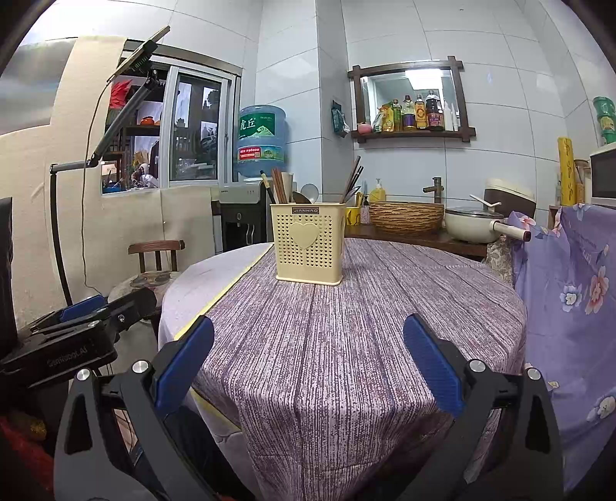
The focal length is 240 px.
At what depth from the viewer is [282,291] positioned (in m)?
0.42

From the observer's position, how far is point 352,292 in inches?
16.17

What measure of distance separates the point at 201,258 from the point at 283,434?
3.705ft

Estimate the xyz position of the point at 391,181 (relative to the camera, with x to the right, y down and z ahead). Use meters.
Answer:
(0.497, -0.404, 1.327)

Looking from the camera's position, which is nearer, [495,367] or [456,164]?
[495,367]

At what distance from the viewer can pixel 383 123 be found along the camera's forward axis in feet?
3.92

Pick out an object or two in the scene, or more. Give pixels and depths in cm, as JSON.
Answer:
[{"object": "woven basket", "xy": [405, 218], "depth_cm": 93.2}, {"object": "spoon", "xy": [309, 192], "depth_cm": 46.8}, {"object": "round table", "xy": [346, 308], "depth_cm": 35.1}, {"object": "cream holder", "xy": [308, 243], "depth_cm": 44.1}, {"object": "cream pan", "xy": [471, 227], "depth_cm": 74.7}]

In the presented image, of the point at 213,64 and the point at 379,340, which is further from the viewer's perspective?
the point at 213,64

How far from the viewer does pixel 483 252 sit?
28.87 inches

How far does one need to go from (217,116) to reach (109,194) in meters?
0.77

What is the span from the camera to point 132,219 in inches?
32.45

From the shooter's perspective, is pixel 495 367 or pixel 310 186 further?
pixel 310 186

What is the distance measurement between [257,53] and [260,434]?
6.185ft

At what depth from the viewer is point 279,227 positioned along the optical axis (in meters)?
0.45

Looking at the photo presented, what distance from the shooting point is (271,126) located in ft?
3.46

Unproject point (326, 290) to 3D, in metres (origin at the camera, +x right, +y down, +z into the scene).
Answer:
(0.033, 0.075, 0.425)

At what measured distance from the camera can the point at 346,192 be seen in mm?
462

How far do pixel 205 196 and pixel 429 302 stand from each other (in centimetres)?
114.4
